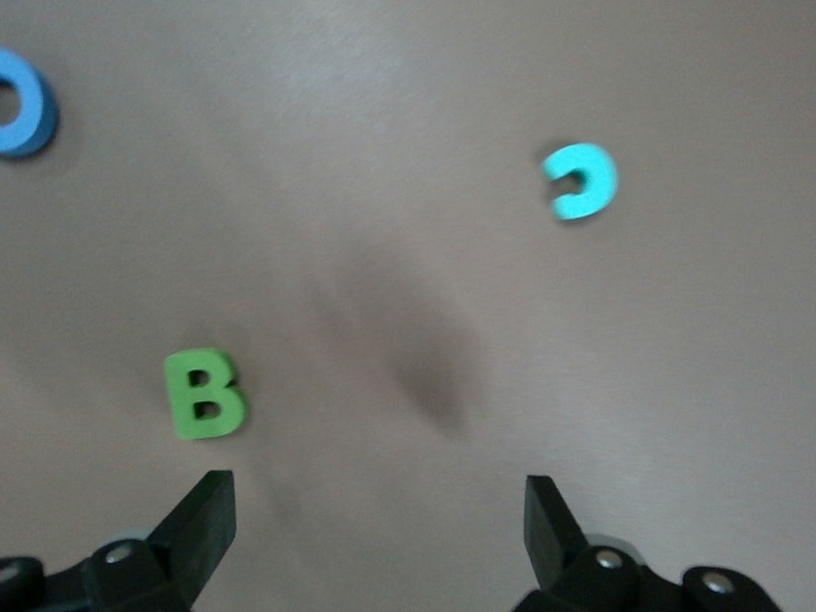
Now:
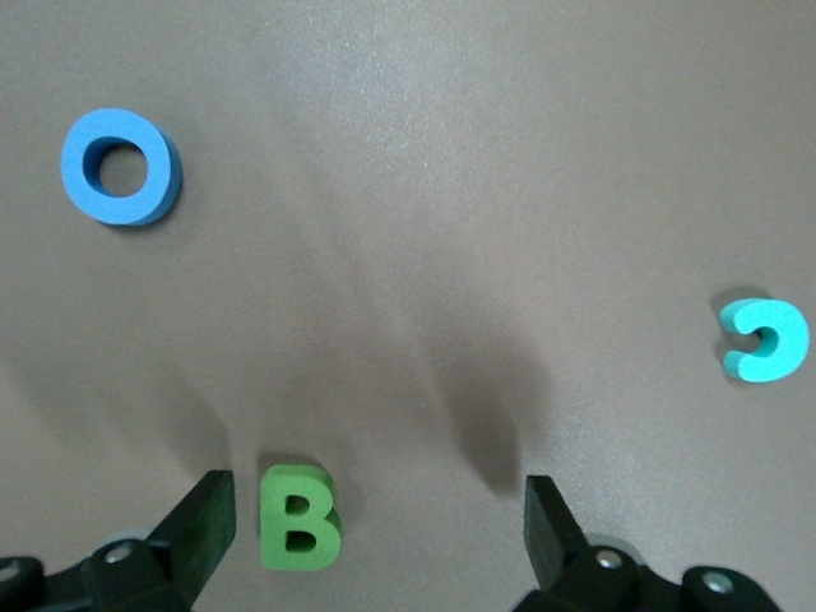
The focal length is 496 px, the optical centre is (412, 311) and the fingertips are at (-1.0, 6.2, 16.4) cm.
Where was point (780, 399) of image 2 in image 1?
[609, 230]
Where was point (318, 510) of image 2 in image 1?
[218, 381]
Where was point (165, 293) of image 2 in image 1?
[57, 212]
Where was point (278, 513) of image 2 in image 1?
[184, 387]
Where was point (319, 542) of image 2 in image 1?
[224, 409]
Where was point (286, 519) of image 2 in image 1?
[191, 392]
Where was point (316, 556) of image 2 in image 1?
[223, 422]
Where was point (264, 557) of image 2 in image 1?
[177, 430]
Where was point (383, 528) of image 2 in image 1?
[289, 403]
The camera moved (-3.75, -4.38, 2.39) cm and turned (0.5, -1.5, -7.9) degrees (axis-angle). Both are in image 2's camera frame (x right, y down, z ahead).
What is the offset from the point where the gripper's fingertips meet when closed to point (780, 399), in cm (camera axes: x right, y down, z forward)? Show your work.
Same point in image 1: (609, 230)
Lens distortion: small
Corrected for the turn = (609, 230) rotated by (-0.5, 1.5, 7.9) degrees = (633, 263)
Disparity in x = 633 − 780 = -147 px
Pixels from centre = 633 − 412 = 221 px
Depth = (focal length × move right − pixels from centre × move ahead) ÷ disparity = (496 × (-3.75) − 221 × 2.39) ÷ (-147) = (-1860 − 528.19) ÷ (-147) = -2388.19 ÷ (-147) = 16.2 cm
Right of the camera ≈ 12.2 cm
Down from the camera ≈ 2.9 cm
From the fingertips = (right, down, depth) − fingertips = (12.2, 2.9, 16.2) − (-1.0, 6.2, 16.4) = (13.2, -3.3, -0.2) cm
Would the fingertips close on that exact spot? no
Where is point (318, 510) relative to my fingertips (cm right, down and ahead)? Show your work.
Same point in image 1: (218, 381)
Lens distortion: small
Corrected for the turn = (218, 381) rotated by (-0.5, 1.5, 7.9) degrees = (225, 358)
Disparity in y = 358 − 510 = -152 px
Pixels from centre = 358 − 311 = 47 px
Depth = (focal length × move down − pixels from centre × move ahead) ÷ disparity = (496 × (-4.38) − 47 × 2.39) ÷ (-152) = (-2172.48 − 112.33) ÷ (-152) = -2284.81 ÷ (-152) = 15.0 cm
Right of the camera = (x − centre x) × depth ÷ focal length = (318 − 412) × 15.0 ÷ 496 = -2.8 cm
Down from the camera = (y − centre y) × depth ÷ focal length = (510 − 311) × 15.0 ÷ 496 = 6.0 cm
From the fingertips = (right, down, depth) − fingertips = (-2.8, 6.0, 15.0) − (-1.0, 6.2, 16.4) = (-1.8, -0.2, -1.4) cm
Would the fingertips close on that exact spot? yes
